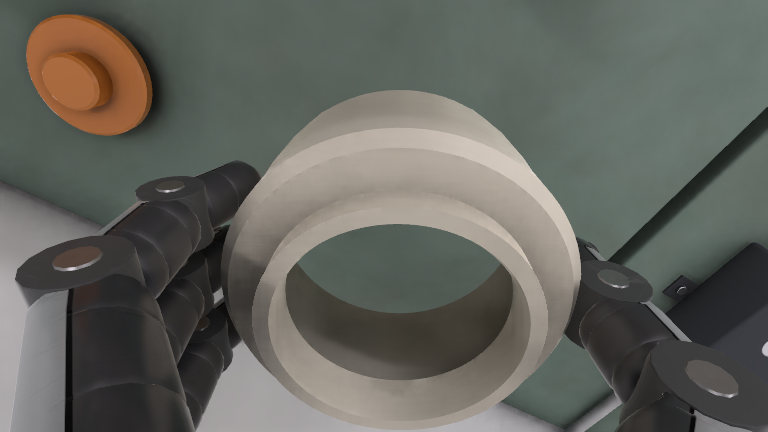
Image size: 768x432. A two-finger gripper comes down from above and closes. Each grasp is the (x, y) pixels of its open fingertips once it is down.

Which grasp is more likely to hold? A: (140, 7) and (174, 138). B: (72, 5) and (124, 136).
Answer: B

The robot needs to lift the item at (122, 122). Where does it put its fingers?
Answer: [[66, 6], [131, 135]]

